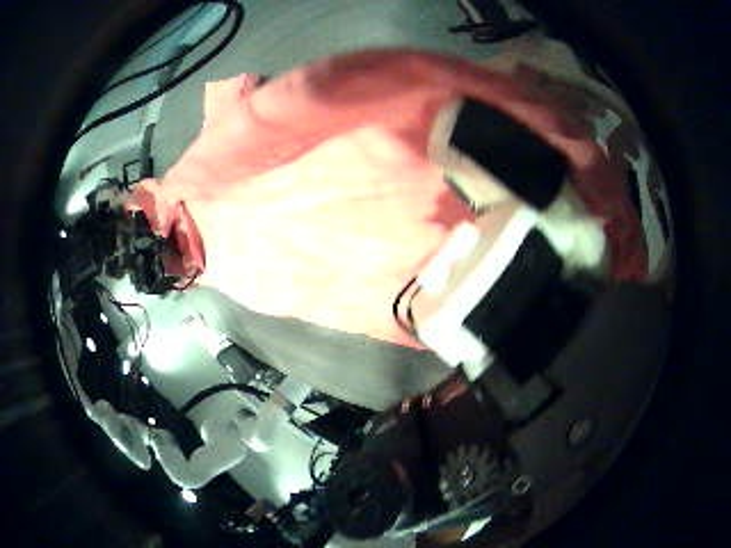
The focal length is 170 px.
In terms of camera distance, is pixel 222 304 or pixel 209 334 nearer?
pixel 222 304

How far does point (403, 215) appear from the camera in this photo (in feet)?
0.362

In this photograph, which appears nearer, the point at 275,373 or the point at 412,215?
the point at 412,215

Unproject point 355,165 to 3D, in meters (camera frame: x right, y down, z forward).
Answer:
(-0.003, -0.073, 0.109)

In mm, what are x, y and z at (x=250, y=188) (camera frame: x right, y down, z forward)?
(-116, -86, 153)

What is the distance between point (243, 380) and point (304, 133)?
2.038 meters

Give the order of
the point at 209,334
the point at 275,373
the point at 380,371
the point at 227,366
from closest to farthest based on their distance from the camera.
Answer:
the point at 380,371, the point at 227,366, the point at 275,373, the point at 209,334

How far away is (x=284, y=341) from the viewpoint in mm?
300

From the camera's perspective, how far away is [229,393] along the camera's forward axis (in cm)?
314.8

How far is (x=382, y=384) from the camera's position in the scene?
22.7 centimetres

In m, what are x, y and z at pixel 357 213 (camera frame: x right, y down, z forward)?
(-0.001, -0.041, 0.124)

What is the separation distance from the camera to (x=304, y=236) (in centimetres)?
15.0

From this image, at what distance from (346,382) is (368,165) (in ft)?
1.045

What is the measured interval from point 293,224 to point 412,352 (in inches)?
7.08

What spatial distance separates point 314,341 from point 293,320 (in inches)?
1.76

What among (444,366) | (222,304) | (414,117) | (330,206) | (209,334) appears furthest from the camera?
(209,334)

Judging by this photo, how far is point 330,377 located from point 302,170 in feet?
1.083

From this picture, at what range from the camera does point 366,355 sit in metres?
0.208

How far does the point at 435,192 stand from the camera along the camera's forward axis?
0.096 meters

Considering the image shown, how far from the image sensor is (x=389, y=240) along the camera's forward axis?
0.399ft

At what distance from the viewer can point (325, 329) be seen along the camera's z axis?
22.2 cm

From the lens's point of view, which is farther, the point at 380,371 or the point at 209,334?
the point at 209,334

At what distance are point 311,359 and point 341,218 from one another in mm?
265
